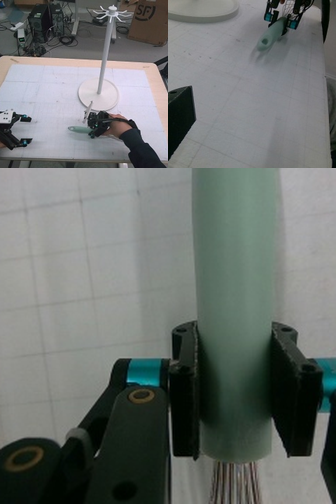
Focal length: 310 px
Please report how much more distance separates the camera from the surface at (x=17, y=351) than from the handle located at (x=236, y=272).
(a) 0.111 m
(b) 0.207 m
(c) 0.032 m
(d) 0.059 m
d
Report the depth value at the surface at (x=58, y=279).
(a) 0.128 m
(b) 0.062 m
a
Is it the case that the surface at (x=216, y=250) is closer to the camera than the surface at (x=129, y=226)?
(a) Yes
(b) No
a
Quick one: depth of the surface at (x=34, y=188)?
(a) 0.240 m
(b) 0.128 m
b
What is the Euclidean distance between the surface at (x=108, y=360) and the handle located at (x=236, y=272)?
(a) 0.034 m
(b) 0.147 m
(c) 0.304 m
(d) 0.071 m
d
